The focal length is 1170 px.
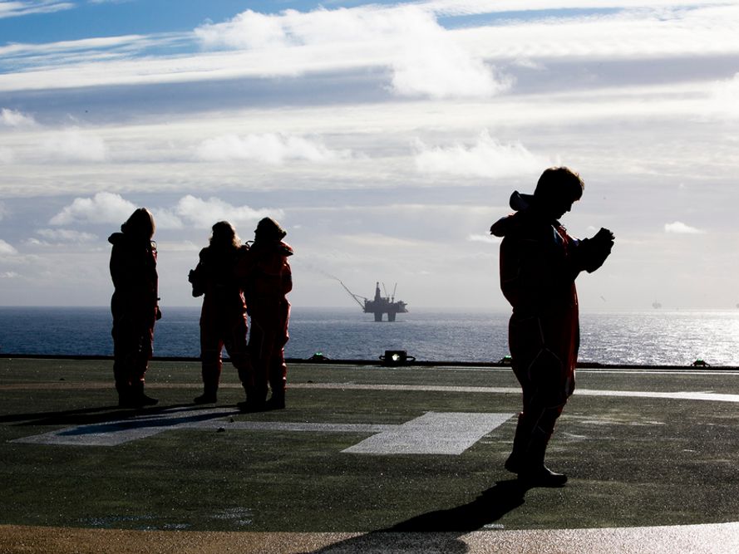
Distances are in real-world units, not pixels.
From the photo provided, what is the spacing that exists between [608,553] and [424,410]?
675cm

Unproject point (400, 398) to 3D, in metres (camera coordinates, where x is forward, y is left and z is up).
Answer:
(13.59, -0.36, -1.42)

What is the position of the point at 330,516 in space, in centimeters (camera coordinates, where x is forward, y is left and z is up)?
(631, 21, -130)

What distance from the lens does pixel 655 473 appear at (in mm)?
7804

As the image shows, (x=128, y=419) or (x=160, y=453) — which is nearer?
(x=160, y=453)

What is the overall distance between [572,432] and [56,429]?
451cm

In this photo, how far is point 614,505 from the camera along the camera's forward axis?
6583 mm

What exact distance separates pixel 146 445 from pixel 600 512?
419cm

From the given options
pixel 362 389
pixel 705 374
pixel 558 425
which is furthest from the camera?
pixel 705 374

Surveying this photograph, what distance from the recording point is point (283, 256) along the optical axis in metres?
12.5

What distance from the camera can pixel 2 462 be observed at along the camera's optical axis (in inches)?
330

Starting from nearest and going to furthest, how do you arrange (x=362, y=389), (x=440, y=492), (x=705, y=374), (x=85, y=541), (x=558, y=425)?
(x=85, y=541) < (x=440, y=492) < (x=558, y=425) < (x=362, y=389) < (x=705, y=374)

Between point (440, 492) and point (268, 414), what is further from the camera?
point (268, 414)

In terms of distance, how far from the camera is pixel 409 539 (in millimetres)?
5675

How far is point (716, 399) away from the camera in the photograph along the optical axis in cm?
1355

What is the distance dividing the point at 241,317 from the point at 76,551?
26.1 ft

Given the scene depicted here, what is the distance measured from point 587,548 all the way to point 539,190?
104 inches

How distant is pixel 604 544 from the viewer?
5534mm

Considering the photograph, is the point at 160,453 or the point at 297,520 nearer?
the point at 297,520

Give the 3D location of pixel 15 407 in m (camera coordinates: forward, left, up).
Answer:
(12.47, 3.78, -1.39)

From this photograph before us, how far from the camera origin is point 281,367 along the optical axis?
1245 cm

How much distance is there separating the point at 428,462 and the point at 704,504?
2231 millimetres

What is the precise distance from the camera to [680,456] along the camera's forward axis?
864 cm
